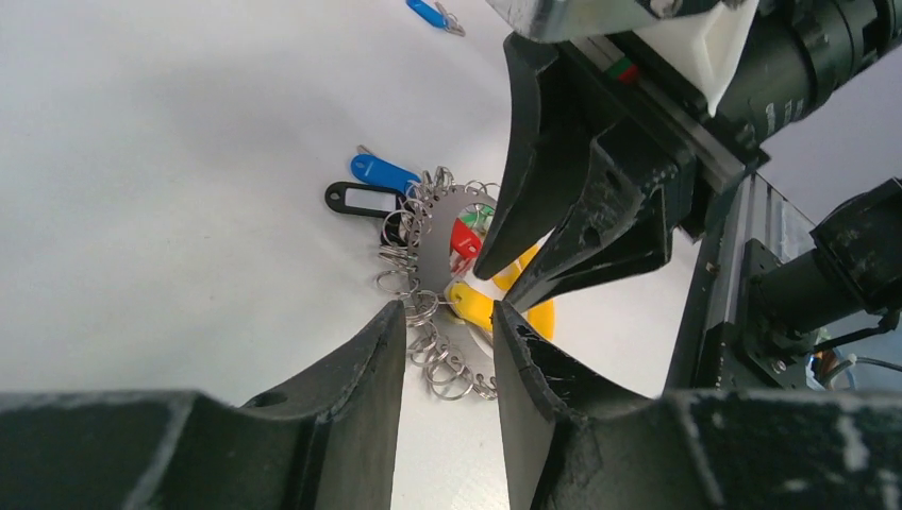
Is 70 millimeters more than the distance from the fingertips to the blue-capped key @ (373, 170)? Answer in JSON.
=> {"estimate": false}
